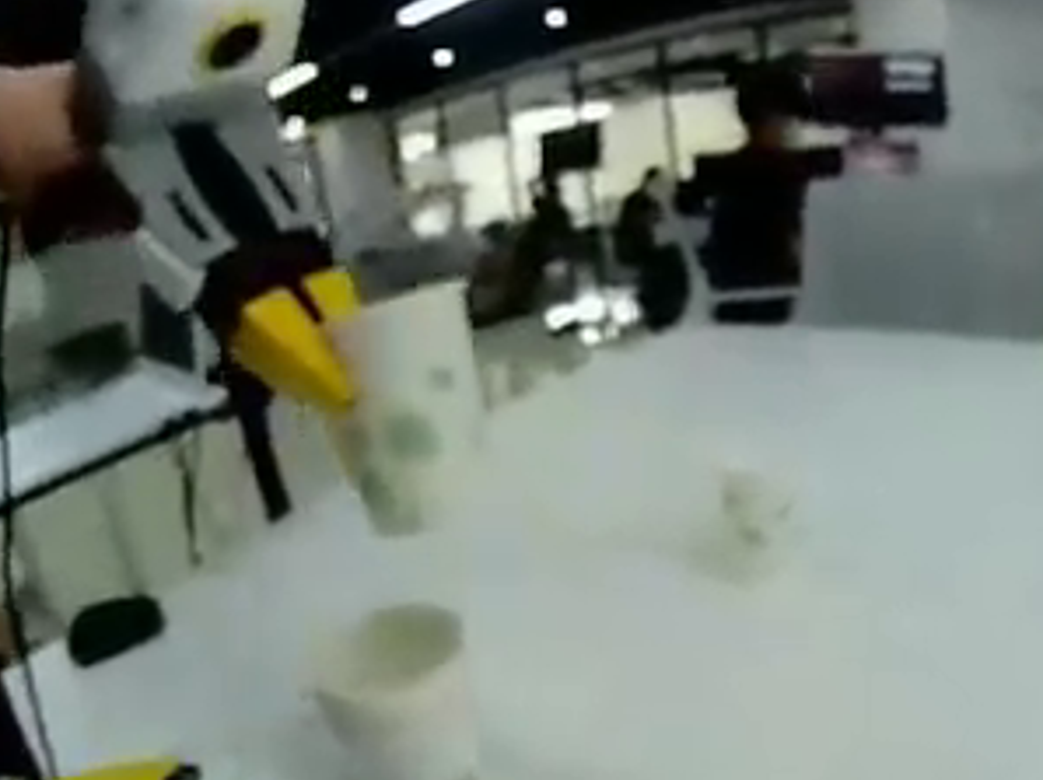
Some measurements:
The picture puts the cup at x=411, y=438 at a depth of 25.6 cm.
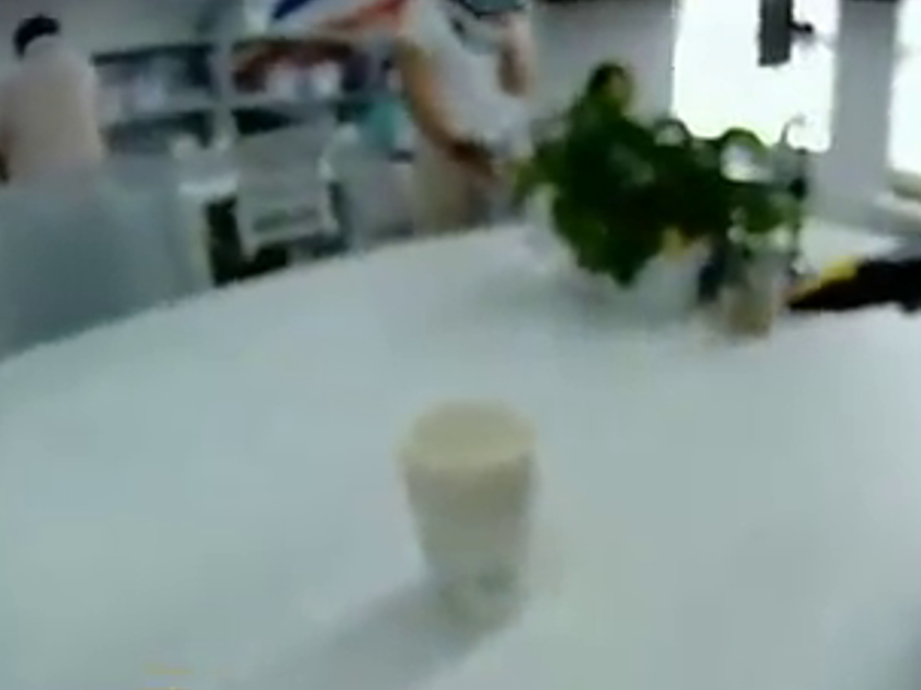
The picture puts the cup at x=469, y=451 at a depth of 32.4 cm.
